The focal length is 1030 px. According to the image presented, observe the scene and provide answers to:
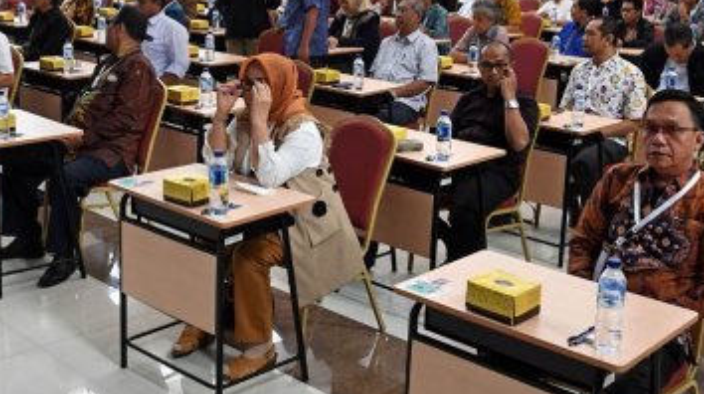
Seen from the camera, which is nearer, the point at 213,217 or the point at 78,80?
the point at 213,217

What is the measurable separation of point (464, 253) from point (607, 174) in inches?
72.1

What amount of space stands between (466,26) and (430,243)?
19.6ft

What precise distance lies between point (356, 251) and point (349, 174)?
526 millimetres

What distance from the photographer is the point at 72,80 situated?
7.29m

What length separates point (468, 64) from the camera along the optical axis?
8.82m

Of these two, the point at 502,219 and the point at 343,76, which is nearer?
the point at 502,219

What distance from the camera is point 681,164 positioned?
347 cm

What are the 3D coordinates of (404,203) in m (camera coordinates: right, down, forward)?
(0.27, 0.03, 5.24)

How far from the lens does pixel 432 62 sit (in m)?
7.71

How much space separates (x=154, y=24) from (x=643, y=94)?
11.4 ft

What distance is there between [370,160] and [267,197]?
74 centimetres

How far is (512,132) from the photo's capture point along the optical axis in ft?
17.9

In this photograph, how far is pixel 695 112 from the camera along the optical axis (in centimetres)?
350

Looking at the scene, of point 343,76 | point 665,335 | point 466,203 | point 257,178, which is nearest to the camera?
point 665,335

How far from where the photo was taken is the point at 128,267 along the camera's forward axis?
446cm

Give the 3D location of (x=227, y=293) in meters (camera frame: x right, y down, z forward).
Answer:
(-0.54, 0.42, 4.48)

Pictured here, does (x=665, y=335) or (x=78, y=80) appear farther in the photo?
(x=78, y=80)

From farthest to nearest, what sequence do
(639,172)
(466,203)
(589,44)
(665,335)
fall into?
1. (589,44)
2. (466,203)
3. (639,172)
4. (665,335)

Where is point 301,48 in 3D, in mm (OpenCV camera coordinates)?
(-405, -1184, 8210)

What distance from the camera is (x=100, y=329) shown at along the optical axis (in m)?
4.97

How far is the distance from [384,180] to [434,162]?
339mm

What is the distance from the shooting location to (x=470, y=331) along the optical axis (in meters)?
3.14
